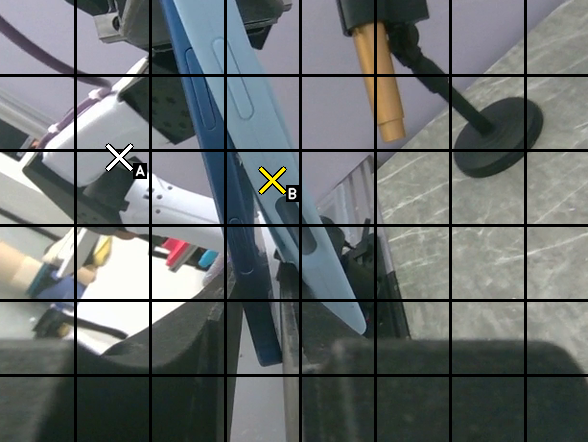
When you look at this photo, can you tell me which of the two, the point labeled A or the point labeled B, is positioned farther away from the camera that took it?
the point labeled A
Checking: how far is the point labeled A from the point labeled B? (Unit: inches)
around 12.5 inches
